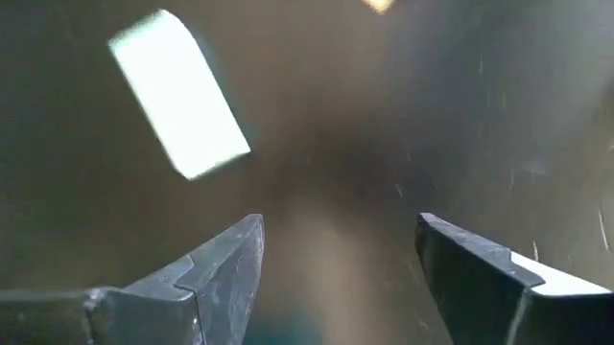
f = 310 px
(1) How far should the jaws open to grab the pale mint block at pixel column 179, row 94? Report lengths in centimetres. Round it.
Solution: 4
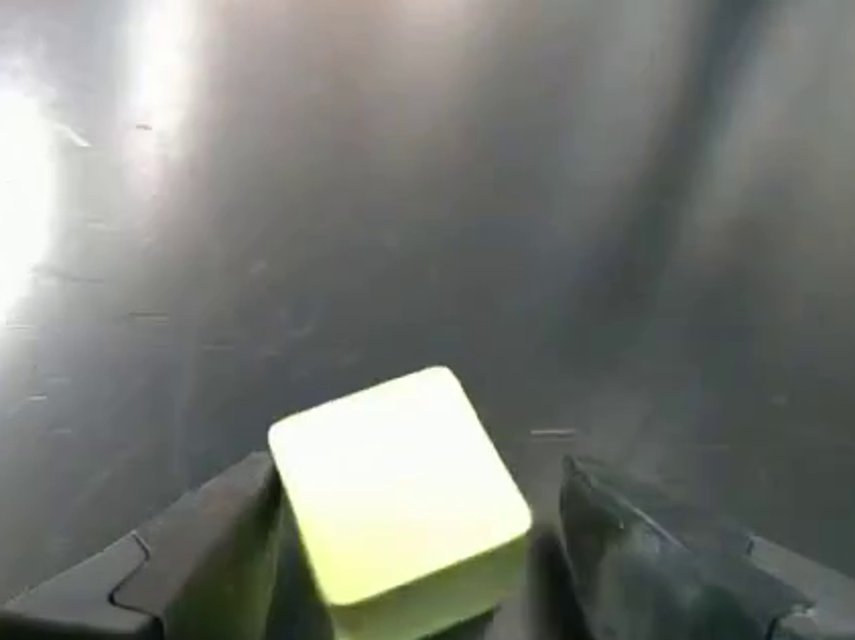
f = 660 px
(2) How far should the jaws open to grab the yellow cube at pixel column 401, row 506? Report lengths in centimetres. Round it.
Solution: 3
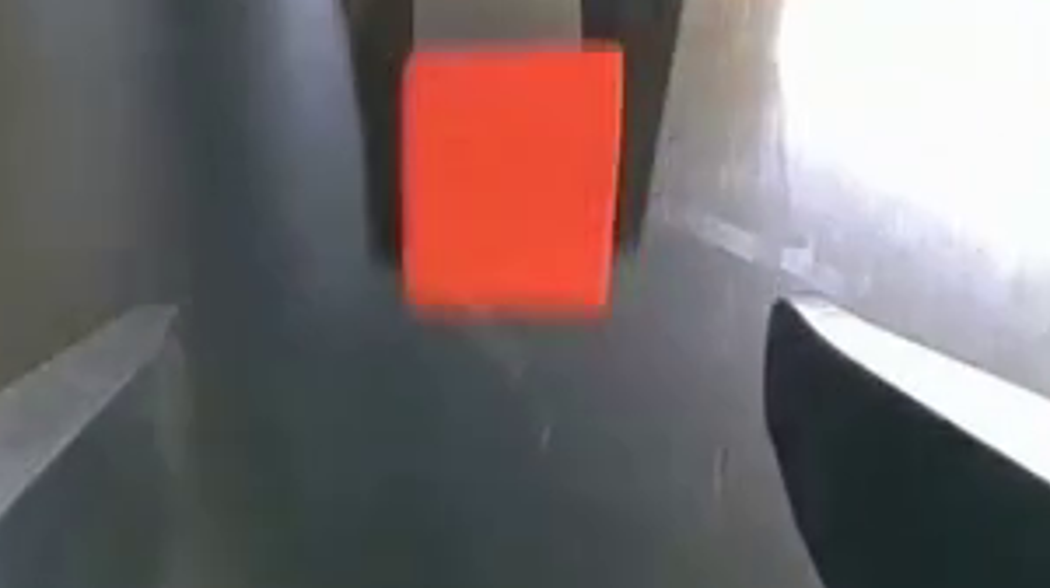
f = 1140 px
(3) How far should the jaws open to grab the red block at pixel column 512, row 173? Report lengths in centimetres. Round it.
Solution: 3
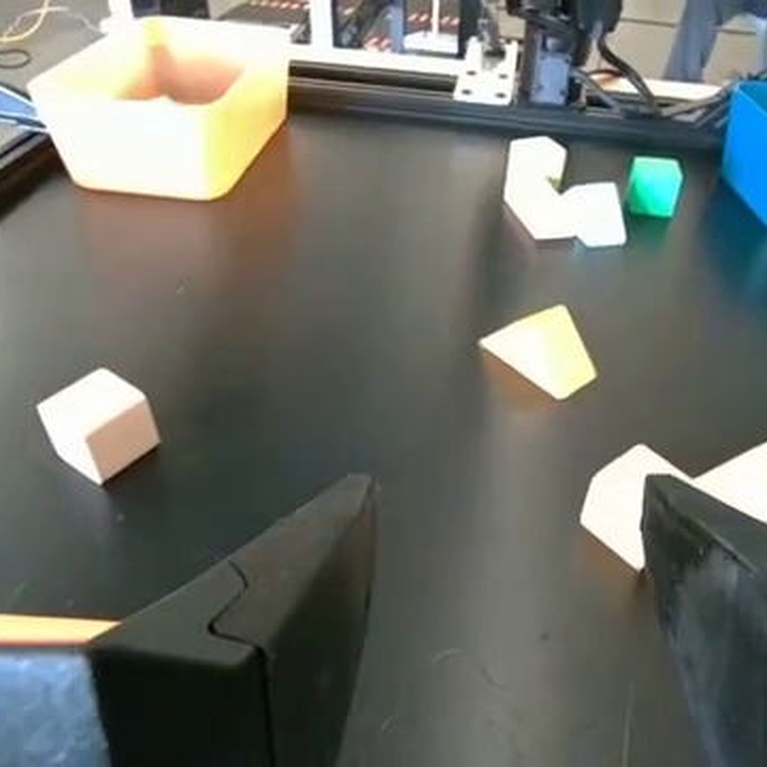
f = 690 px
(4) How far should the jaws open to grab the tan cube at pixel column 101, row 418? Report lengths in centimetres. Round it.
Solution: 4
